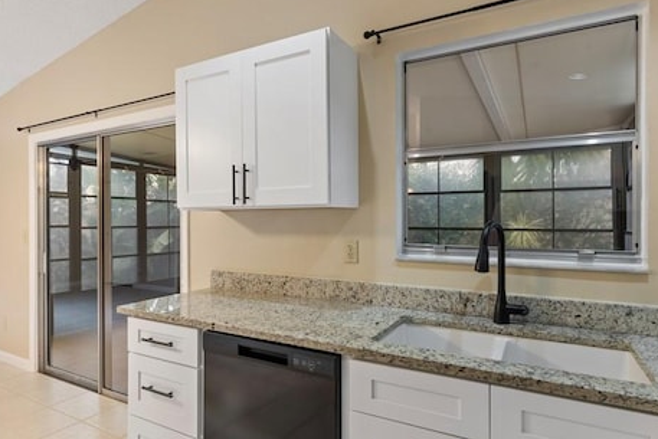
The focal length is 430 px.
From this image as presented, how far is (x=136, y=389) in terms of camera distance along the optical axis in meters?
2.01

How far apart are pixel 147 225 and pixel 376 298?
1838mm

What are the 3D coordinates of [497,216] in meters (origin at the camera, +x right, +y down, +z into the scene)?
(0.73, -0.02, 1.91)

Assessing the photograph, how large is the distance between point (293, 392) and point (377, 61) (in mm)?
1520

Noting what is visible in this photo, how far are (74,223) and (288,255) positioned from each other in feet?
7.16

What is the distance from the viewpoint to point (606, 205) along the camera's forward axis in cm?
172

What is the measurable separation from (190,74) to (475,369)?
1.87 metres

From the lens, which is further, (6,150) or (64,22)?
(6,150)

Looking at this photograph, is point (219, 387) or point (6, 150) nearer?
point (219, 387)

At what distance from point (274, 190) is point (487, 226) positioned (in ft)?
3.02

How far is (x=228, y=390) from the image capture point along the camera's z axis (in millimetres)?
1732

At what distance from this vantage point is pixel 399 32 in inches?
78.9

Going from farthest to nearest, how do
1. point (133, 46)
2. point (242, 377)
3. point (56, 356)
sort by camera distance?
1. point (56, 356)
2. point (133, 46)
3. point (242, 377)

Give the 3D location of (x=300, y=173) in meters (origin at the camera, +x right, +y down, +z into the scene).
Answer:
(-0.13, -0.21, 1.89)

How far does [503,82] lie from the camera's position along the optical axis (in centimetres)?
190

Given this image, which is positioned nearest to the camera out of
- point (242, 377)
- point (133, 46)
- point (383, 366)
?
point (383, 366)

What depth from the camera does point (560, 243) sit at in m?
1.80

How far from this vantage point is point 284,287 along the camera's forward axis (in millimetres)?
2313

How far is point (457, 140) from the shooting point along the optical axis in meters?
1.98

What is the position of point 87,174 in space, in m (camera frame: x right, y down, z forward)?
(-1.95, -0.36, 3.32)

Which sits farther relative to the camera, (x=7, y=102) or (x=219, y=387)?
(x=7, y=102)

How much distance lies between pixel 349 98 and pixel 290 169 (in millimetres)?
442

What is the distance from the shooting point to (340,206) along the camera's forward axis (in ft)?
6.52
